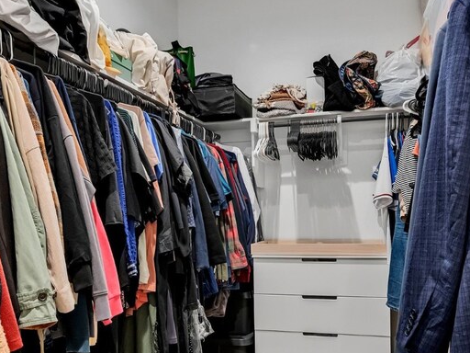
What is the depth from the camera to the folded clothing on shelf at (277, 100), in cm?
285.5
